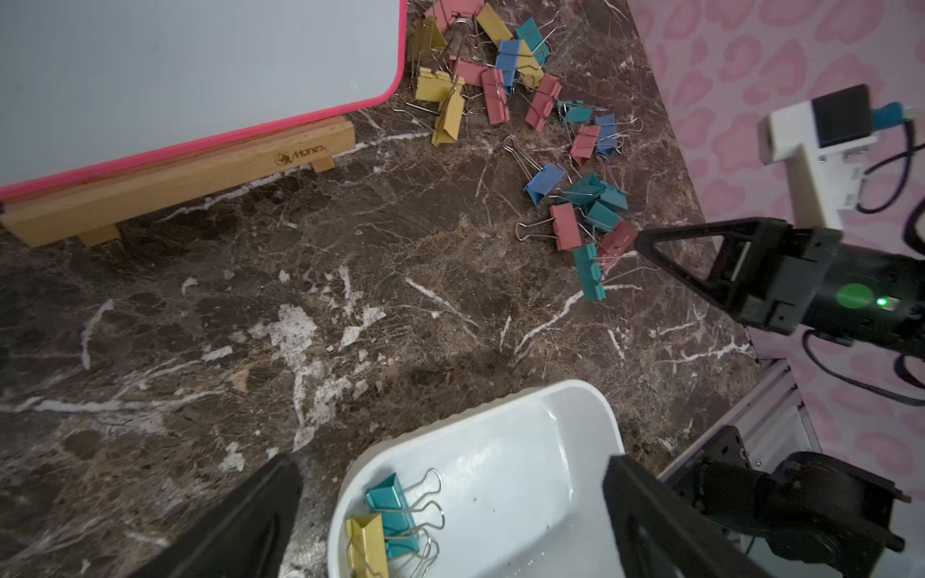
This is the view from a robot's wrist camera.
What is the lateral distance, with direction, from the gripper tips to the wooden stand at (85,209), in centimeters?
Roughly 19.7 cm left.
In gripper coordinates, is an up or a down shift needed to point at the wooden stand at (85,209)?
Shift up.
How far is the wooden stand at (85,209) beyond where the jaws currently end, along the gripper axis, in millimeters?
110 mm or so.
